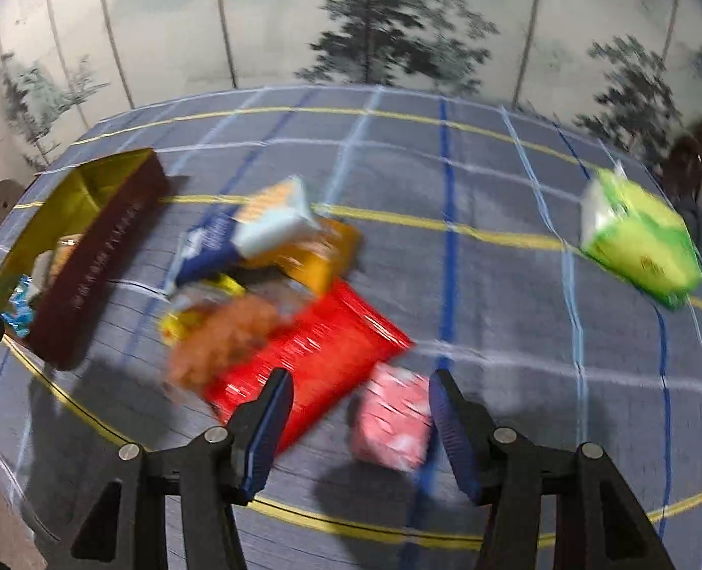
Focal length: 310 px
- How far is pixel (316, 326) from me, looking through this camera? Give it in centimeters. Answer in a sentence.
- The z-distance from the camera to pixel (316, 326) is 17.5cm.
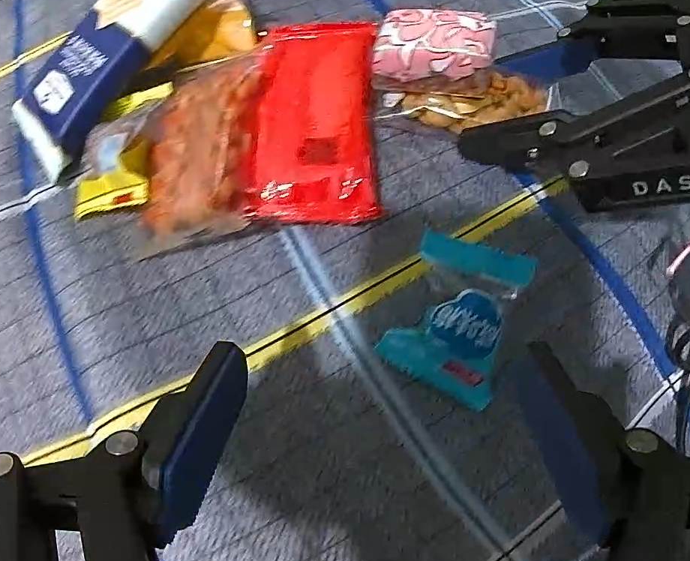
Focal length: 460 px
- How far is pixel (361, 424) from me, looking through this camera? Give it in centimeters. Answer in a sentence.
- The z-distance from the camera to pixel (361, 424) is 15.4cm.
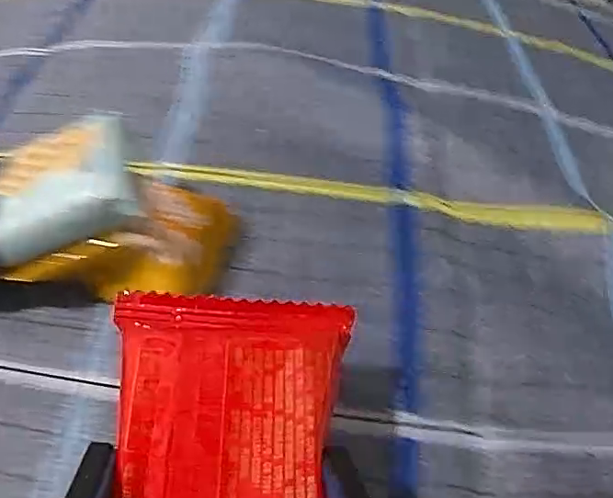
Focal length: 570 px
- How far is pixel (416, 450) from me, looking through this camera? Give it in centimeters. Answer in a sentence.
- The z-distance from the camera to pixel (416, 450) is 16.8cm.
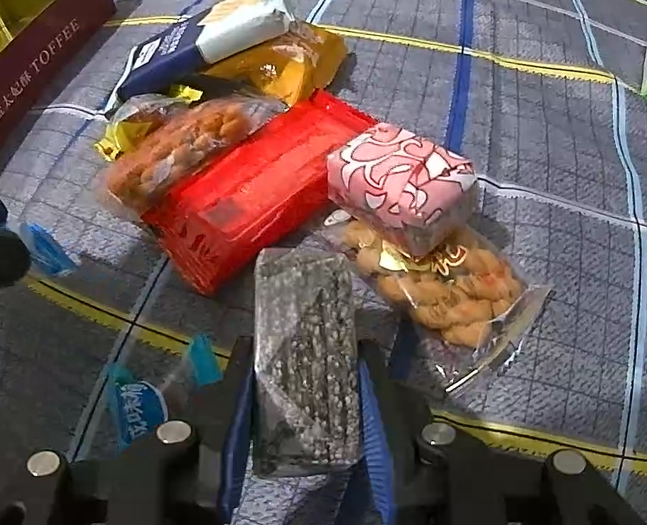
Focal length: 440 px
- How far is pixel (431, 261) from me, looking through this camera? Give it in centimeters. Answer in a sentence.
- The z-distance from the camera to pixel (431, 261) is 15.1cm.
